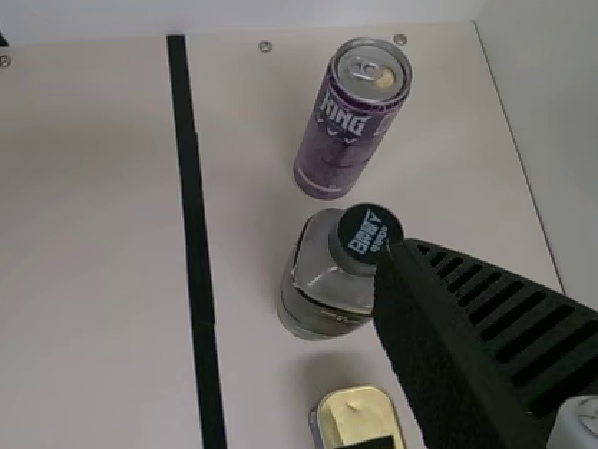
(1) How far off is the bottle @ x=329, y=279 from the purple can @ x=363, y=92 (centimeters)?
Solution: about 12.6 centimeters
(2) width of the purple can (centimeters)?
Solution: about 5.3 centimeters
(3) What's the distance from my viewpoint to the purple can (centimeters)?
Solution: about 36.8 centimeters
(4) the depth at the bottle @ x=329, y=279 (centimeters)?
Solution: about 33.9 centimeters
